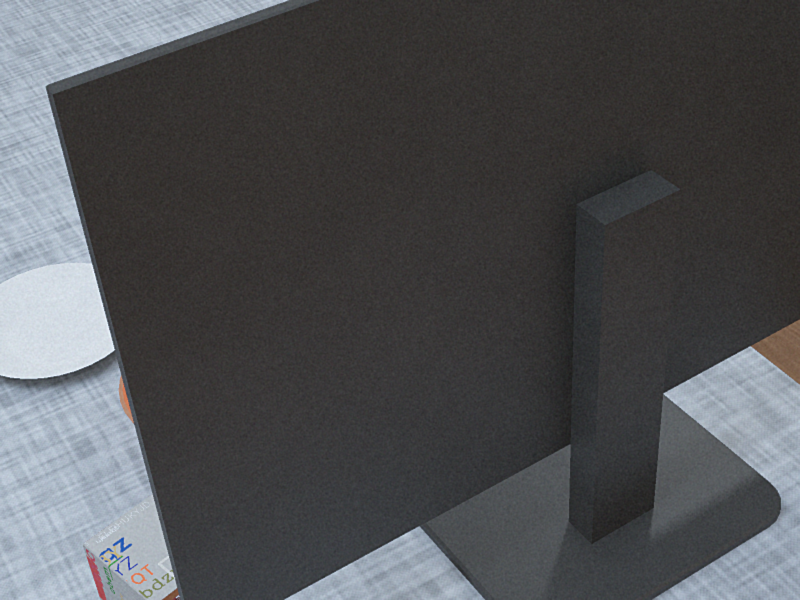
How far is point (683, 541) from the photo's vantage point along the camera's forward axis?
3.031ft

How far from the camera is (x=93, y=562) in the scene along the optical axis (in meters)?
0.887

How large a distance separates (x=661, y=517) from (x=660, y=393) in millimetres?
112

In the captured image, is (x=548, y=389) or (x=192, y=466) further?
(x=548, y=389)

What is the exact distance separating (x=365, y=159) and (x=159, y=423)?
16.7cm

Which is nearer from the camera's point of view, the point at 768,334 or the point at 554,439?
the point at 554,439

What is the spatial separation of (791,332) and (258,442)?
1.663 metres

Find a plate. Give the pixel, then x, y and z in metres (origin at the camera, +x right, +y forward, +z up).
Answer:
(52, 322), at (-0.294, 1.154, -0.019)

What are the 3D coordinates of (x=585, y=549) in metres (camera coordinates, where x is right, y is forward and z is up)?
(0.125, 0.924, -0.169)

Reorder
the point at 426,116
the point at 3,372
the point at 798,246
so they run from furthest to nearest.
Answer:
the point at 3,372 → the point at 798,246 → the point at 426,116

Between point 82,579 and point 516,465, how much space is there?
0.314 metres

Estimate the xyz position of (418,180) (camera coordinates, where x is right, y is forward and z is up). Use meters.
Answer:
(0.009, 0.695, 0.061)

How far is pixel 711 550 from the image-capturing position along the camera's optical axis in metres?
0.916

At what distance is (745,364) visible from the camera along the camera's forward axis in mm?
1068

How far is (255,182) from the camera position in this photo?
2.090ft

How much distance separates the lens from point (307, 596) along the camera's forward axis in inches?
36.24

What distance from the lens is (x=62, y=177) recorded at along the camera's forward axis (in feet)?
4.365

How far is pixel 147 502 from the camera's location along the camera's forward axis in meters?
0.907
